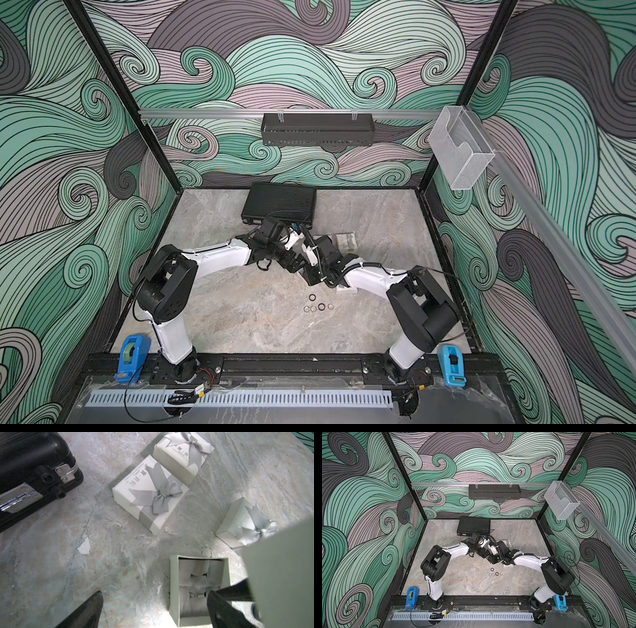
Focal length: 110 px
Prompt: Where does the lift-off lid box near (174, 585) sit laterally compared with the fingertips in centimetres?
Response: 2.5 centimeters to the right to line up with the lift-off lid box near (174, 585).

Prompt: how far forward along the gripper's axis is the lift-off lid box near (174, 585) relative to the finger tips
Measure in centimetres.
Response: About 3.4 centimeters.

